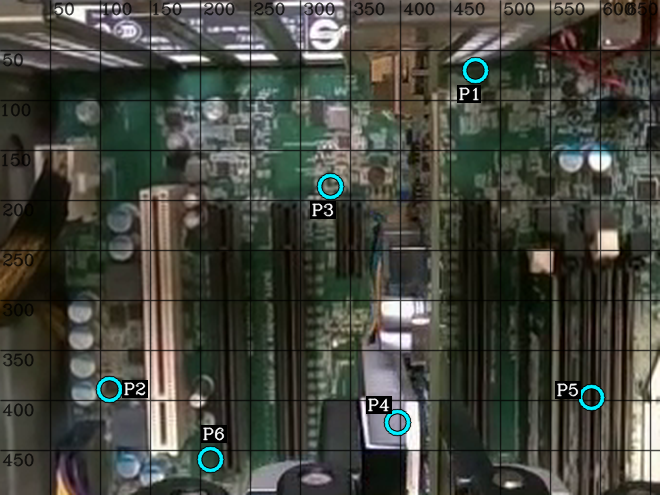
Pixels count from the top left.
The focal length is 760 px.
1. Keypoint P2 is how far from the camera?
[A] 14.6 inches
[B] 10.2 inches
B
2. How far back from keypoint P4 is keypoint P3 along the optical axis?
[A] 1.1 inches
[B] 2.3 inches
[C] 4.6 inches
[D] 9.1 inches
C
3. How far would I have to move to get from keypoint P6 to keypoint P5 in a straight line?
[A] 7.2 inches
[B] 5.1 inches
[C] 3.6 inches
B
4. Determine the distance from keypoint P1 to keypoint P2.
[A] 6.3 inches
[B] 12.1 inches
A
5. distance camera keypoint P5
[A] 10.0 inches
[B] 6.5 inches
A
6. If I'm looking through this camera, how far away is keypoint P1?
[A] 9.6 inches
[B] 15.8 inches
A
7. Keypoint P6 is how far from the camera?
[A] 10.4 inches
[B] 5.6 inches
A
